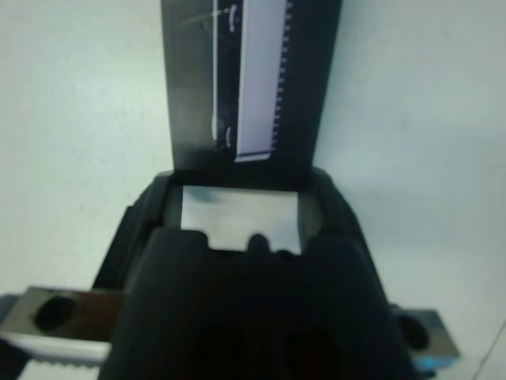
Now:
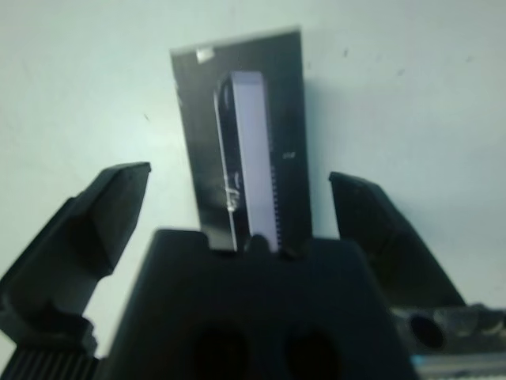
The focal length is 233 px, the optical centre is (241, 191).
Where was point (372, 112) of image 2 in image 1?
[379, 25]
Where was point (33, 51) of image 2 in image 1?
out of view
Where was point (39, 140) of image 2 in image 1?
out of view
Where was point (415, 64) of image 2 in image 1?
out of view
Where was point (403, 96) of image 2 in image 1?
[411, 15]
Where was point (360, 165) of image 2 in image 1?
[358, 86]
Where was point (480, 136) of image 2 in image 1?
[476, 72]
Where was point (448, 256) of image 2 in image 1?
[430, 194]
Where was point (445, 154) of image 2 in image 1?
[443, 85]
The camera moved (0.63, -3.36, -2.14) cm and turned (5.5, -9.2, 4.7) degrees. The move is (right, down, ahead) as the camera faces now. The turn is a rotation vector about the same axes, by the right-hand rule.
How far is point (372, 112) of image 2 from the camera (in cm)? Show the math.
In image 1: (379, 25)
Lens distortion: small
Corrected for the turn = (379, 25) rotated by (-5.5, 9.2, -4.7) degrees = (409, 29)
Disparity in y = 29 - 112 = -83 px
Pixels from centre = 29 - 191 = -162 px
Depth = (focal length * move down - pixels from centre * move ahead) / disparity = (233 * (-3.36) - (-162) * (-2.14)) / (-83) = (-782.88 - 346.68) / (-83) = -1129.56 / (-83) = 13.6 cm
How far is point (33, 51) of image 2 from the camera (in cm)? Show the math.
In image 1: out of view, so can't triangulate
Estimated depth ~ 16.1 cm
